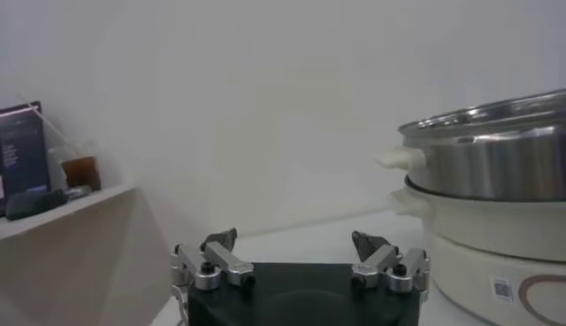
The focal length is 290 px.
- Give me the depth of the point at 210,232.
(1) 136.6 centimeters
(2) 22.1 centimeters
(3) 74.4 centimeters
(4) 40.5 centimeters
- (3)
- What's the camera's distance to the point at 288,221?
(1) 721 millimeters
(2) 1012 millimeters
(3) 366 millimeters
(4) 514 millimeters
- (1)
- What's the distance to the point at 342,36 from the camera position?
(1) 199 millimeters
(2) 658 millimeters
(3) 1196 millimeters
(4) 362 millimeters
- (2)
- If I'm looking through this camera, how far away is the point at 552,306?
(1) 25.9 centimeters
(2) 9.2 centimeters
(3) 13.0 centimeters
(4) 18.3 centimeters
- (1)
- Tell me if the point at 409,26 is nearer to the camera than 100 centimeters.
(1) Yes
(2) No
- (1)
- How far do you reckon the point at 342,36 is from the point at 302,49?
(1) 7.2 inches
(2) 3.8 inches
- (2)
